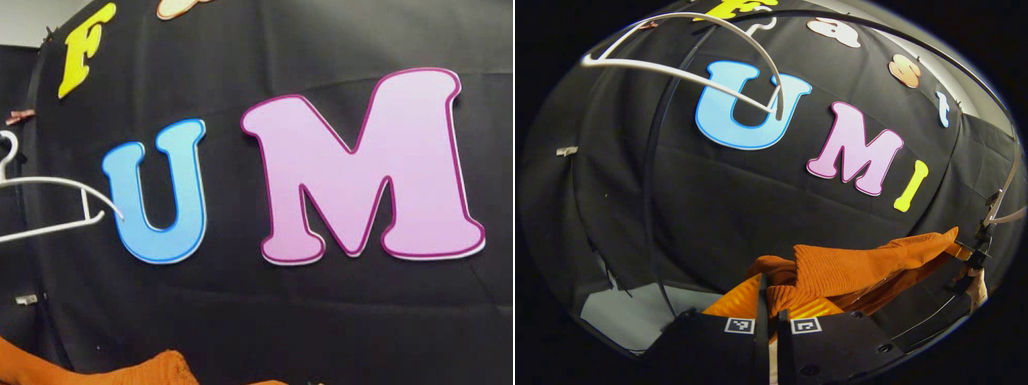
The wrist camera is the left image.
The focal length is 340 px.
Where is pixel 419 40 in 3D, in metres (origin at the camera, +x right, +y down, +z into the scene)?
(0.225, -0.265, 0.386)

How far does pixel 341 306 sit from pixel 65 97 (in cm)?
97.5

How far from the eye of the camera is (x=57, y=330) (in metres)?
0.863

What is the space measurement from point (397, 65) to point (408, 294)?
0.371 meters

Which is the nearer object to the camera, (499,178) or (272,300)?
(499,178)

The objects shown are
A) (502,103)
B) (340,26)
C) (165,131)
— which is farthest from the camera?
(165,131)

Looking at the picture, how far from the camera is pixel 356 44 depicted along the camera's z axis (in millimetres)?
436

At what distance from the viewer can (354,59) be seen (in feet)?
1.433

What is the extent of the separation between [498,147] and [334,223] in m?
0.262

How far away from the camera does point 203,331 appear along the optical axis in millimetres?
575

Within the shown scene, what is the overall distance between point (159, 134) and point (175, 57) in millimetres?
190

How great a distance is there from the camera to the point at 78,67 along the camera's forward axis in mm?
803

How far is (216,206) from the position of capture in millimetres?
563

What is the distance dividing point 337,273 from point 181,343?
1.301 feet

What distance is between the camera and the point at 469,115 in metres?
0.349

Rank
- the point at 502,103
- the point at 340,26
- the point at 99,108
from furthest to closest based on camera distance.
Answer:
the point at 99,108 > the point at 340,26 > the point at 502,103

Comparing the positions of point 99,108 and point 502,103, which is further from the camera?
point 99,108

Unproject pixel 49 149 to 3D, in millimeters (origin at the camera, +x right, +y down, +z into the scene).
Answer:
(-652, -180, 868)

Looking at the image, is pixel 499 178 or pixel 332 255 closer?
pixel 499 178

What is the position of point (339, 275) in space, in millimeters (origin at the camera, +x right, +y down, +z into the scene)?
(120, 136, 446)

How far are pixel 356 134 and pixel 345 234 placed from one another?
161 millimetres

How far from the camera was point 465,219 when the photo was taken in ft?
1.152

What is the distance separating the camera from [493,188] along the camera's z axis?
332mm
